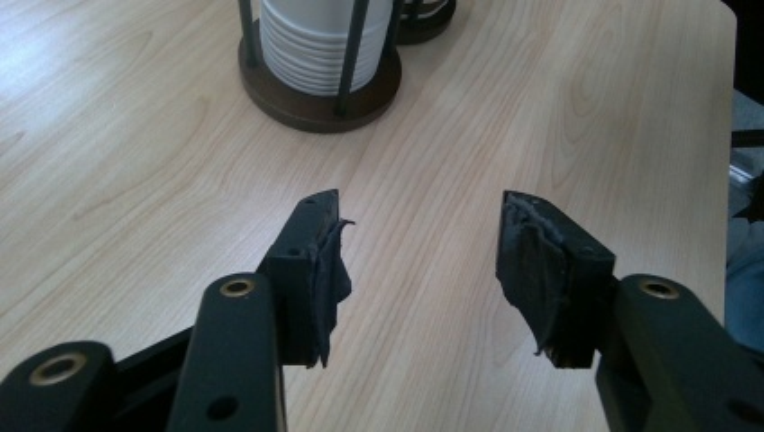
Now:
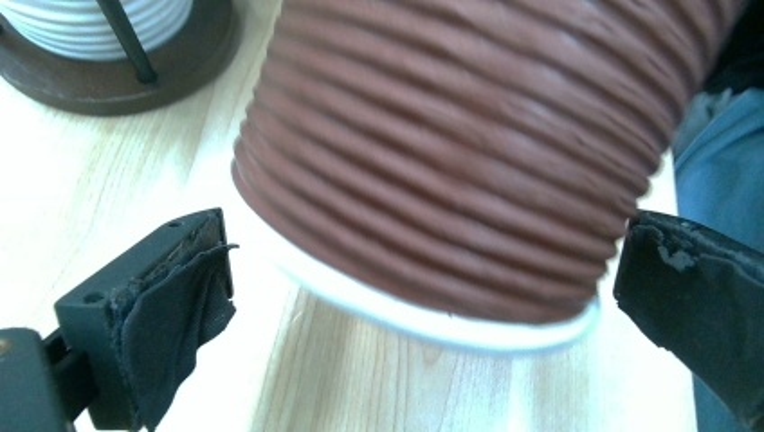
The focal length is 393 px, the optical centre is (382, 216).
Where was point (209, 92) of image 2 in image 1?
[372, 130]
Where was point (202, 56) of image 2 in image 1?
[375, 105]
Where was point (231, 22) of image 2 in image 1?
[397, 86]
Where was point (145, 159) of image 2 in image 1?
[322, 165]
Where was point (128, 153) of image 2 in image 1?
[312, 159]
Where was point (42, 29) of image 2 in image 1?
[288, 68]
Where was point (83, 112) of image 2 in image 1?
[290, 125]
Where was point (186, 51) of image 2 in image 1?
[366, 100]
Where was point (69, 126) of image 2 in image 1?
[278, 132]
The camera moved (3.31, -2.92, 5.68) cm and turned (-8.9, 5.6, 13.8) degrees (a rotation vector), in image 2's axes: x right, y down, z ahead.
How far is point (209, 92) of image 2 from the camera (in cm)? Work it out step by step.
Match in image 1: (372, 130)
Lens distortion: small
Without the rotation = (372, 130) rotated by (8.9, -5.6, -13.8) degrees = (303, 73)
Parallax in x = 303 - 209 = 94 px
Pixels from centre = 303 - 382 = -79 px
Depth = (focal length * move right - pixels from centre * move ahead) / parallax = (393 * 3.31 - (-79) * 5.68) / 94 = (1300.83 - (-448.72)) / 94 = 1749.55 / 94 = 18.6 cm
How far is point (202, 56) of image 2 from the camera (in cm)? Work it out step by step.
Match in image 1: (375, 105)
Lens distortion: small
Without the rotation = (375, 105) rotated by (8.9, -5.6, -13.8) degrees = (299, 45)
Parallax in x = 299 - 202 = 97 px
Pixels from centre = 299 - 382 = -83 px
Depth = (focal length * move right - pixels from centre * move ahead) / parallax = (393 * 3.31 - (-83) * 5.68) / 97 = (1300.83 - (-471.44)) / 97 = 1772.27 / 97 = 18.3 cm
